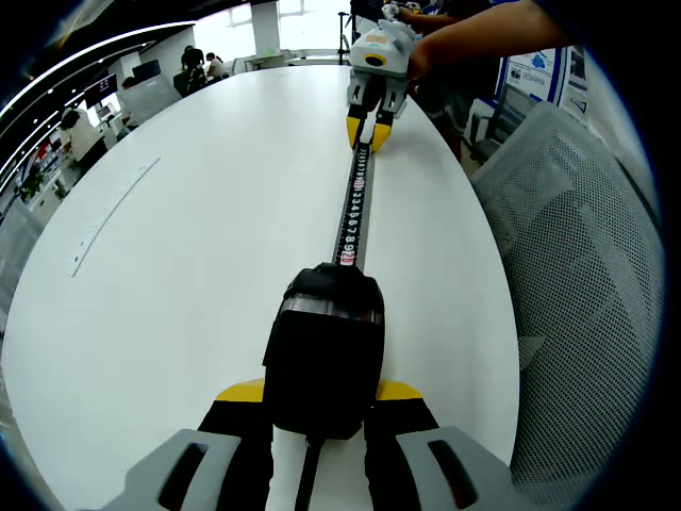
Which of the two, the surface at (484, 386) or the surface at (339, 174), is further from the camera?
The surface at (339, 174).
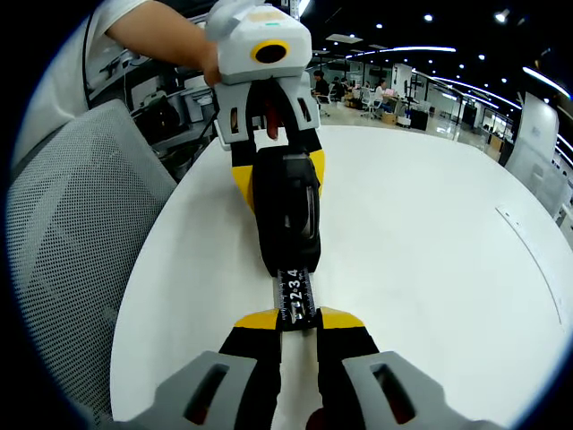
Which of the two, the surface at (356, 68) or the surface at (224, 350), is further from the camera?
The surface at (356, 68).
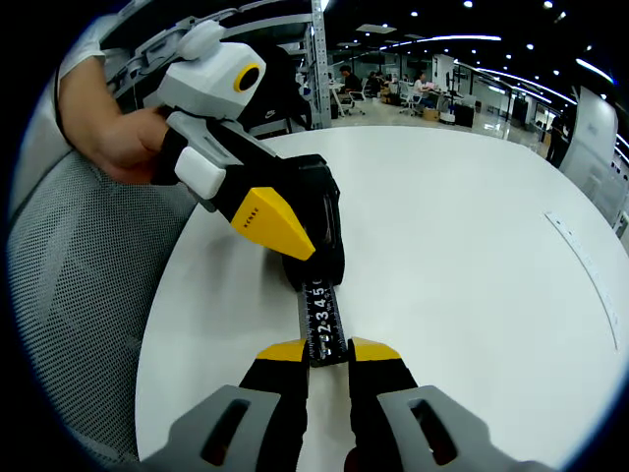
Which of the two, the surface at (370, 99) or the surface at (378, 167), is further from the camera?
The surface at (370, 99).
